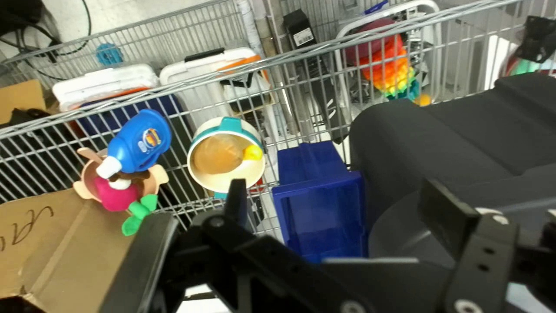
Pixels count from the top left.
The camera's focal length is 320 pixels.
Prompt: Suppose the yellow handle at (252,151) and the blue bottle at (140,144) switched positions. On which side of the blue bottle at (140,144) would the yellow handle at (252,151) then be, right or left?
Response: Left

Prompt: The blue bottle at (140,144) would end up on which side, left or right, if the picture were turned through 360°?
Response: Left

